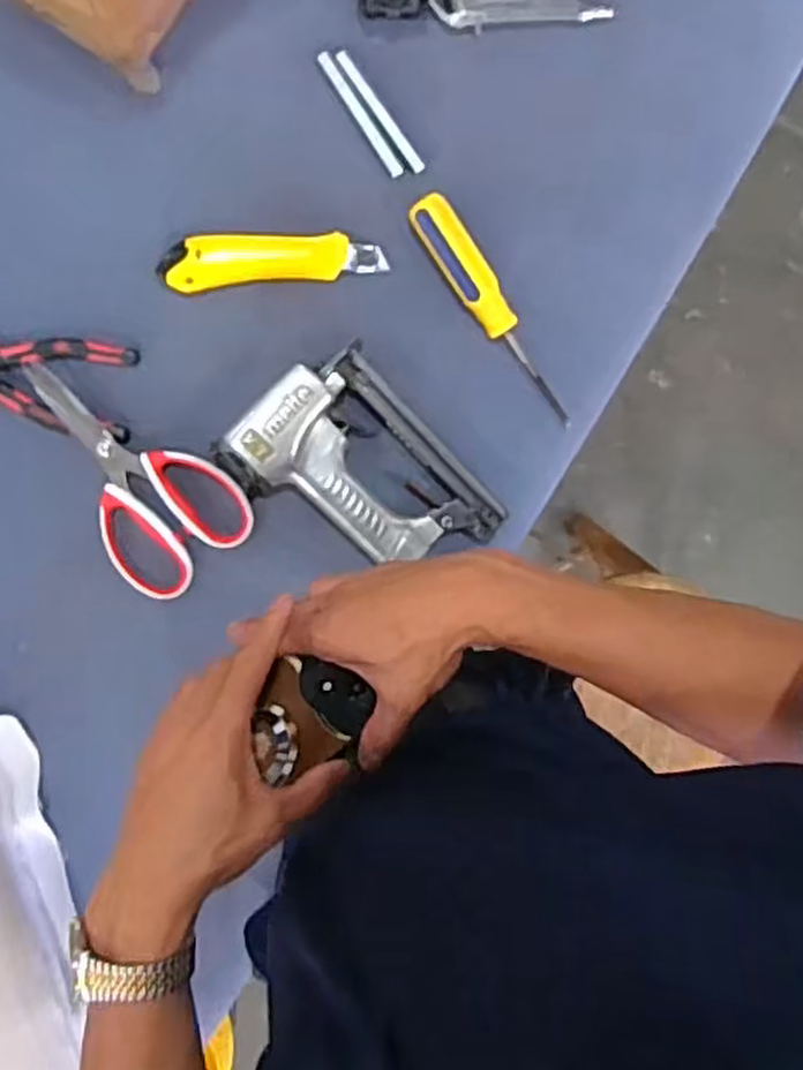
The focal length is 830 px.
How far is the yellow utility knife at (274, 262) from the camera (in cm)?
61.1
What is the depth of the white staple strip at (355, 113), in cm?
61.7
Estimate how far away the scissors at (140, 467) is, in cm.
61.4
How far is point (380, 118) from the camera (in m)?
0.62
